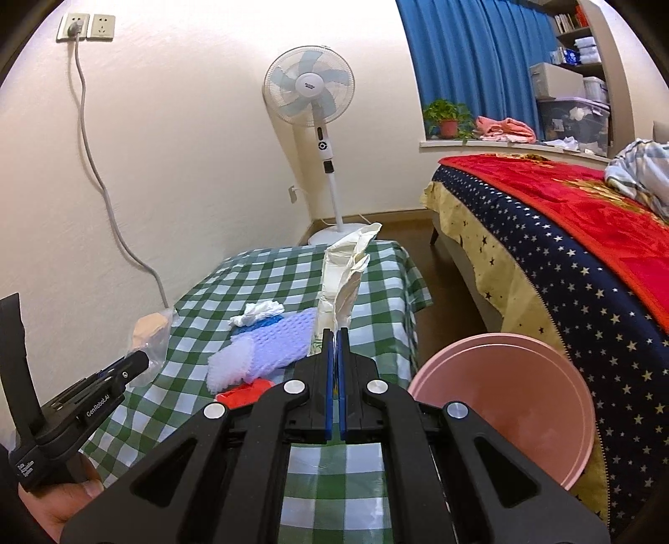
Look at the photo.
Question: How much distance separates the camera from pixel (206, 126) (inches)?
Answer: 23.9 inches

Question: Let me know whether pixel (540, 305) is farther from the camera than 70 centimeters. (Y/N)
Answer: N

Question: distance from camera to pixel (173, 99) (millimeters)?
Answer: 446 millimeters

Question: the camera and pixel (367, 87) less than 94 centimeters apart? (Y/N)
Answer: N

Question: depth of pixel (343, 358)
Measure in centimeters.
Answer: 10.0 centimeters

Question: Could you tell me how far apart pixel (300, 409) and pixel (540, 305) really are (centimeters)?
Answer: 39.2 centimeters

